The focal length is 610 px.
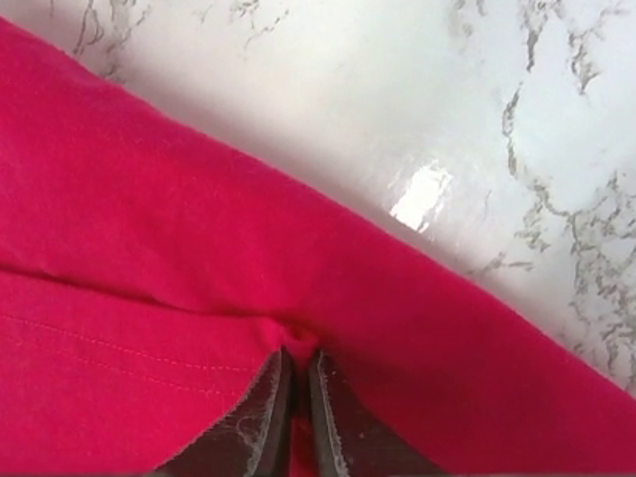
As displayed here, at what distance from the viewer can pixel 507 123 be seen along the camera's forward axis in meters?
0.134

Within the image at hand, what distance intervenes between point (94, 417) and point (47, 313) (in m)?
0.033

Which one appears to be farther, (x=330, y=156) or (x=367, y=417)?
(x=330, y=156)

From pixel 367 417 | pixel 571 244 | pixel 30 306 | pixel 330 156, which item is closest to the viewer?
pixel 367 417

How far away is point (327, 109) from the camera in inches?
5.91

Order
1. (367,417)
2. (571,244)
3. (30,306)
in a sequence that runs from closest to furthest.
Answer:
(367,417) < (571,244) < (30,306)

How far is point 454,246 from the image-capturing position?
0.139m

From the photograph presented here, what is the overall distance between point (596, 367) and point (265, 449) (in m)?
0.079

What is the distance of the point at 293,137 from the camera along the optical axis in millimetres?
154

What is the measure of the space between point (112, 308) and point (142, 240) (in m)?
0.025

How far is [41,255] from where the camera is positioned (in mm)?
168

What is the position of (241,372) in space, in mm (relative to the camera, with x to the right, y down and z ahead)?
(-19, 34, 150)

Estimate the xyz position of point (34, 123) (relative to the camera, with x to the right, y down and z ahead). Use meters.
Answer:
(-0.071, -0.029, 0.152)

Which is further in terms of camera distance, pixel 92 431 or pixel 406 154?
pixel 92 431

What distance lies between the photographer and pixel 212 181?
5.60 inches

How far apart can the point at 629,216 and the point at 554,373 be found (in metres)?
0.036

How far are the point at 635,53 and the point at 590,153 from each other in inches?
0.81

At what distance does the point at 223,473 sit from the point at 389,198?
84 mm

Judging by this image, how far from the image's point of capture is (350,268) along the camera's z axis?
136 millimetres

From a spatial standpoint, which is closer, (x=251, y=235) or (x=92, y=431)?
(x=251, y=235)

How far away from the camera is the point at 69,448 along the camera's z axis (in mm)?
169

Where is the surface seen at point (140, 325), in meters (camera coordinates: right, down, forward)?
(-0.047, 0.023, 0.161)

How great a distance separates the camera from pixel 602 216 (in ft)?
0.418
